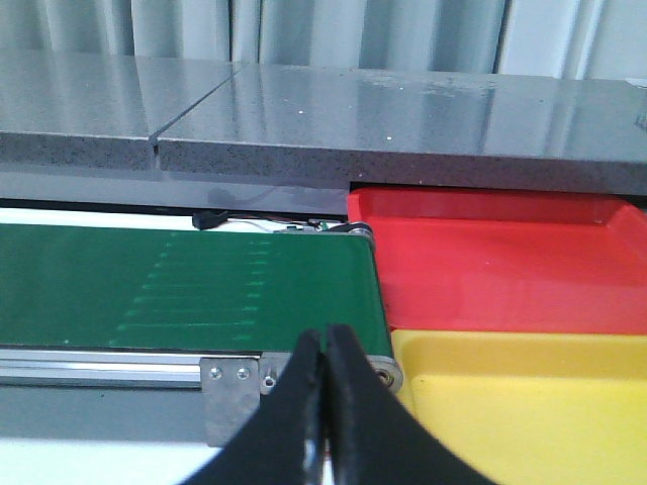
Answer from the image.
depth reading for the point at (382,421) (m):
0.075
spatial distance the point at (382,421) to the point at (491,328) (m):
0.322
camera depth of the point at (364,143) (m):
0.570
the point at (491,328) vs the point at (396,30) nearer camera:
point at (491,328)
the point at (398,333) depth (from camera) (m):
0.363
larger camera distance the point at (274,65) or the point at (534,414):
point at (274,65)
